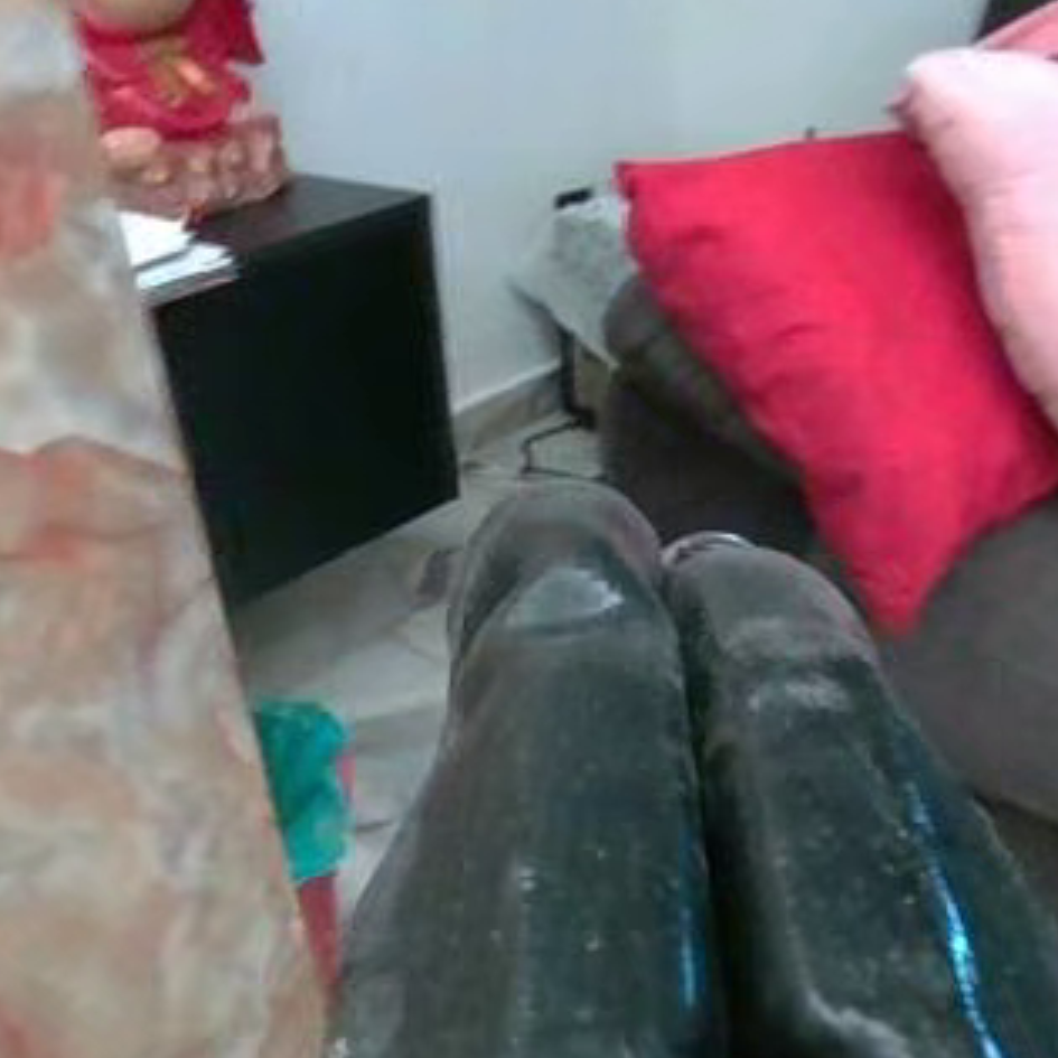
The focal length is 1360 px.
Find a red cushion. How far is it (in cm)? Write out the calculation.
Pixel: (807, 263)
Edges: (743, 409), (969, 258)
Apparent size = √((969 - 743)² + (409 - 258)²) = 272 px
Physical size ≈ 18.5 cm
Depth = focal length × physical size / apparent size = 1360 × 18.5 / 272 = 92.5 cm
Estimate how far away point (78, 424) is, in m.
0.512
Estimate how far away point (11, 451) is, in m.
0.493
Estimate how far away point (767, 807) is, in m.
0.062
